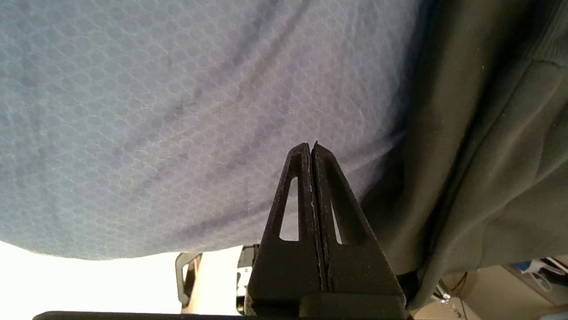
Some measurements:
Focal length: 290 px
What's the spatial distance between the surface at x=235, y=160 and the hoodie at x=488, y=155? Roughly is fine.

Approx. 6 in.

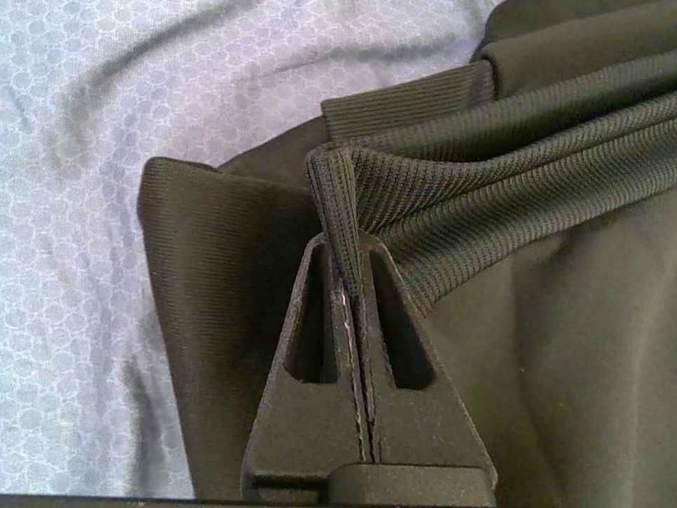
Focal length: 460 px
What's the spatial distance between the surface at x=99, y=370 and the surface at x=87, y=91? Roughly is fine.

Approx. 4 in.

